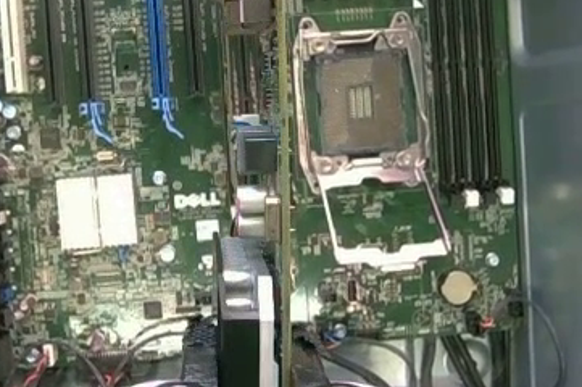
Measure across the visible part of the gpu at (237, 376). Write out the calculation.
Real span ~ 1.2 cm
Opposite edges: (216, 377), (276, 376)
Span in the image = sqrt((276 - 216)**2 + (377 - 376)**2) = 60 px
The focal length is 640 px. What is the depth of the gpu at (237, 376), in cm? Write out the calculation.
Distance from the camera = focal length * real span / span in the image = 640 * 1.2 / 60 = 12.8 cm
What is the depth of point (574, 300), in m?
0.325
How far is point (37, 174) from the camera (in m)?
0.368
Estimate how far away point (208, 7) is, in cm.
36.9
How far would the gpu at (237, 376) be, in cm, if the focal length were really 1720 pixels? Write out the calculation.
Distance from the camera = focal length * real span / span in the image = 1720 * 1.2 / 60 = 34.4 cm
